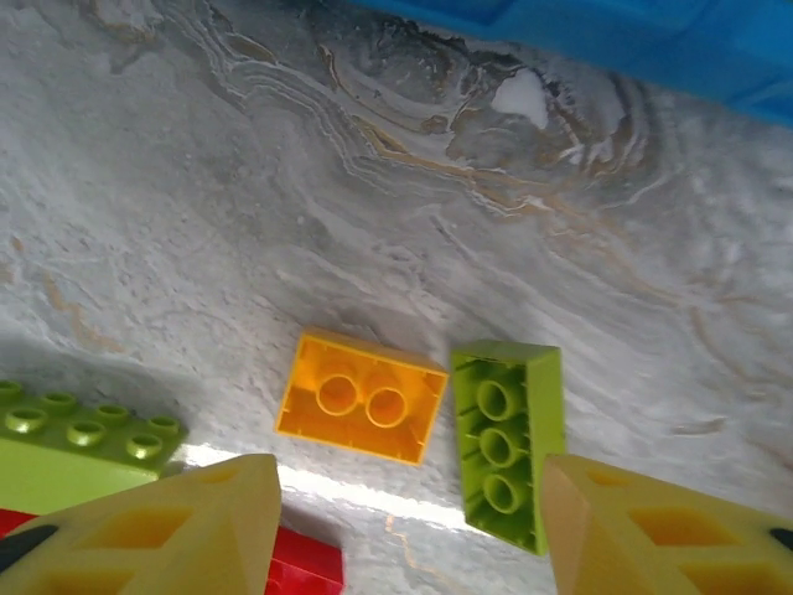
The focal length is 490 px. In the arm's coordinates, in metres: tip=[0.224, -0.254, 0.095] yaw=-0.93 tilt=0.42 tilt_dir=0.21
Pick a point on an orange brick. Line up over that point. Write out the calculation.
Orange brick: pixel (359, 396)
Where the gripper would land: (374, 399)
Error right in the picture ~ -0.004 m
Error up in the picture ~ 0.000 m
Picture right, in the arm's axes = (cos(yaw), sin(yaw)) = (cos(-0.93), sin(-0.93)) = (0.598, -0.802)
Picture up, in the arm's axes = (-sin(yaw), cos(yaw)) = (0.802, 0.598)
Move = error right * picture right + error up * picture up = -0.004 * (0.598, -0.802) + 0.000 * (0.802, 0.598) = (-0.002, 0.003) m
New position = tip + move = (0.224, -0.254) + (-0.002, 0.003) = (0.222, -0.251) m
Length of the move = sqrt((-0.002)**2 + 0.003**2) = 0.004 m
Lined up already (within 0.02 m)? 0.004 < 0.02, so yes
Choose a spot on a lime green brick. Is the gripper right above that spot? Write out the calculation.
Lime green brick: pixel (508, 383)
Where the gripper would land: (374, 399)
Error right in the picture ~ 0.043 m
Error up in the picture ~ 0.004 m
Picture right, in the arm's axes = (cos(yaw), sin(yaw)) = (cos(-0.93), sin(-0.93)) = (0.598, -0.802)
Picture up, in the arm's axes = (-sin(yaw), cos(yaw)) = (0.802, 0.598)
Move = error right * picture right + error up * picture up = 0.043 * (0.598, -0.802) + 0.004 * (0.802, 0.598) = (0.029, -0.032) m
New position = tip + move = (0.224, -0.254) + (0.029, -0.032) = (0.253, -0.286) m
Length of the move = sqrt(0.029**2 + (-0.032)**2) = 0.043 m
Lined up (within 0.02 m)? 0.043 >= 0.02, so no
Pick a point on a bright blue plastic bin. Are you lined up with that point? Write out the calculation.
Bright blue plastic bin: pixel (722, 50)
Where the gripper would land: (374, 399)
Error right in the picture ~ 0.091 m
Error up in the picture ~ 0.098 m
Picture right, in the arm's axes = (cos(yaw), sin(yaw)) = (cos(-0.93), sin(-0.93)) = (0.598, -0.802)
Picture up, in the arm's axes = (-sin(yaw), cos(yaw)) = (0.802, 0.598)
Move = error right * picture right + error up * picture up = 0.091 * (0.598, -0.802) + 0.098 * (0.802, 0.598) = (0.133, -0.014) m
New position = tip + move = (0.224, -0.254) + (0.133, -0.014) = (0.357, -0.268) m
Length of the move = sqrt(0.133**2 + (-0.014)**2) = 0.134 m
Lined up (within 0.02 m)? 0.134 >= 0.02, so no
